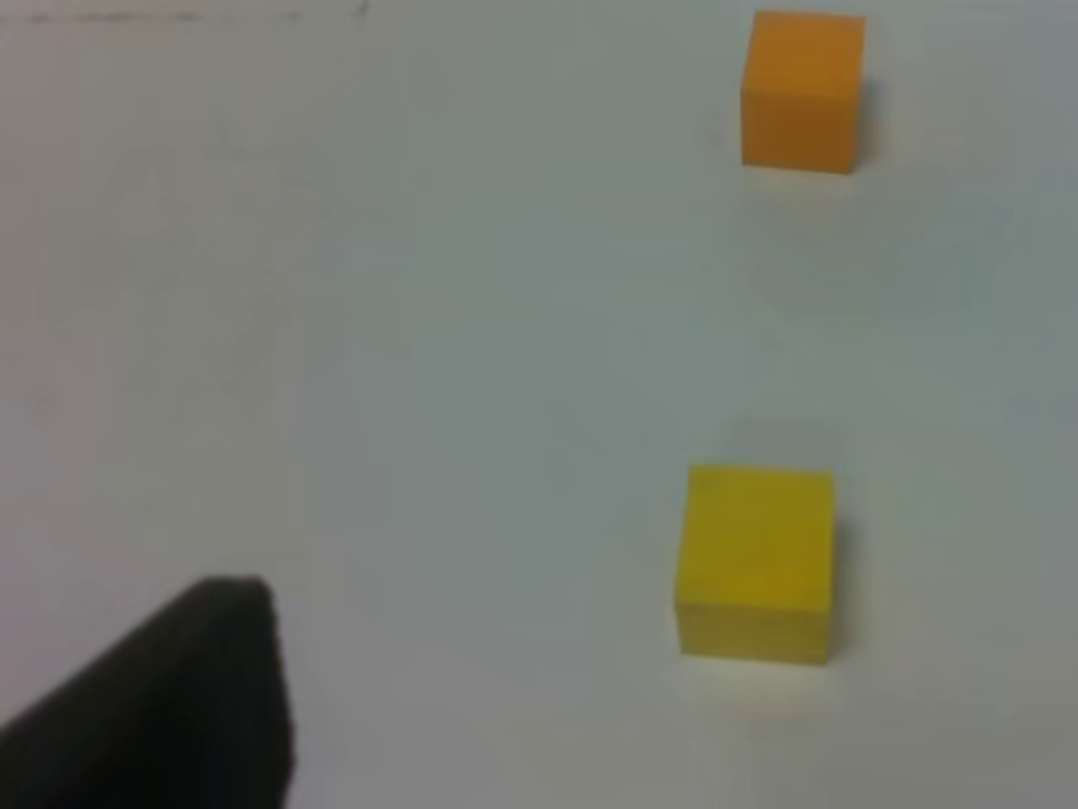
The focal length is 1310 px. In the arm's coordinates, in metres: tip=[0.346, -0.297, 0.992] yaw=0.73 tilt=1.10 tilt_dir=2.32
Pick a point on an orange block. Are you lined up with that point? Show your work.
Orange block: pixel (803, 91)
Spot straight below the gripper: below the image
Gap right in the image: about 0.033 m
Gap up in the image: about 0.228 m
Image right, in the arm's axes = (cos(yaw), sin(yaw)) = (cos(0.73), sin(0.73)) = (0.745, 0.667)
Image up, in the arm's axes = (-sin(yaw), cos(yaw)) = (-0.667, 0.745)
Move = gap right * image right + gap up * image up = 0.033 * (0.745, 0.667) + 0.228 * (-0.667, 0.745) = (-0.127, 0.192) m
New position = tip + move = (0.346, -0.297) + (-0.127, 0.192) = (0.219, -0.105) m
Distance to move = sqrt((-0.127)^2 + 0.192^2) = 0.230 m
Lined up (within 0.02 m)? 0.230 >= 0.02, so no
